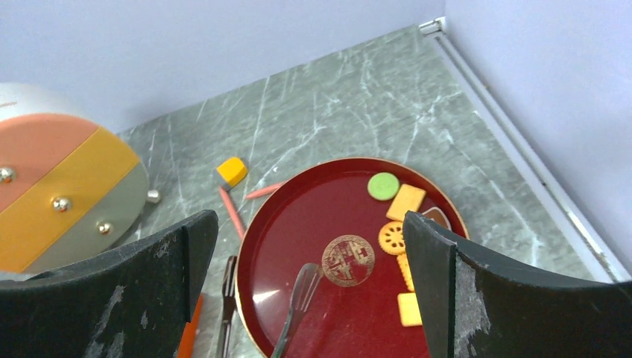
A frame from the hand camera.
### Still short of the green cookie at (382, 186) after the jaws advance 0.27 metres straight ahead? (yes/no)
No.

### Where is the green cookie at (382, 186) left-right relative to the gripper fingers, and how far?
It comes to 9.3 centimetres to the right.

